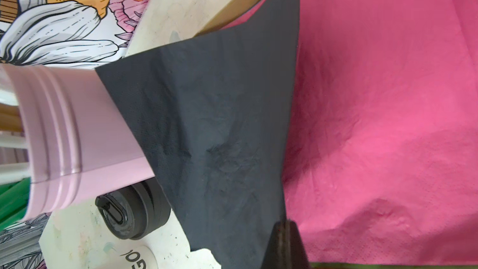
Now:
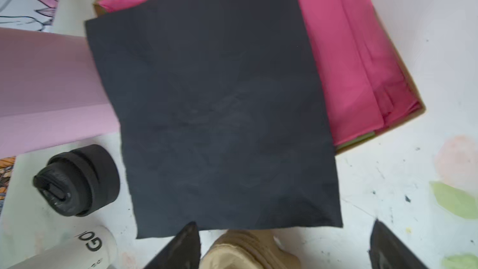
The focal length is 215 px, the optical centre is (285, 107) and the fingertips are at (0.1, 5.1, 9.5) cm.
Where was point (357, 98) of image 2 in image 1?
out of view
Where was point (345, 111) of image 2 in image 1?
[469, 217]
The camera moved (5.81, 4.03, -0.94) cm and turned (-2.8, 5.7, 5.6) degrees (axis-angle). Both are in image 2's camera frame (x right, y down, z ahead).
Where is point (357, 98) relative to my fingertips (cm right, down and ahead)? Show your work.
Match in image 1: out of view, so can't triangulate
Estimated depth ≈ 14.5 cm
Right of the camera = (x - centre x) * depth / focal length = (357 - 285) * 14.5 / 215 = 4.9 cm
Down from the camera = (y - centre y) * depth / focal length = (98 - 107) * 14.5 / 215 = -0.6 cm
From the fingertips = (right, down, depth) - fingertips = (4.9, -0.6, 14.5) - (0.1, 5.1, 9.5) = (4.8, -5.7, 5.0) cm
Between the fingers? no
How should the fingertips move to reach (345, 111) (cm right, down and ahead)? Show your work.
Match in image 1: (469, 217)
Lens distortion: small
With the camera's turn undone = (469, 217) rotated by (2.8, -5.7, -5.6) degrees = (440, 181)
Shift in x = 440 - 345 = 95 px
Pixels from centre = 440 - 285 = 155 px
Depth = (focal length * move right - pixels from centre * move ahead) / shift = (215 * 5.81 - 155 * (-0.94)) / 95 = (1249.15 - (-145.7)) / 95 = 1394.85 / 95 = 14.7 cm
Right of the camera = (x - centre x) * depth / focal length = (345 - 285) * 14.7 / 215 = 4.1 cm
Down from the camera = (y - centre y) * depth / focal length = (111 - 107) * 14.7 / 215 = 0.3 cm
From the fingertips = (right, down, depth) - fingertips = (4.1, 0.3, 14.7) - (0.1, 5.1, 9.5) = (4.0, -4.8, 5.2) cm
Between the fingers? no
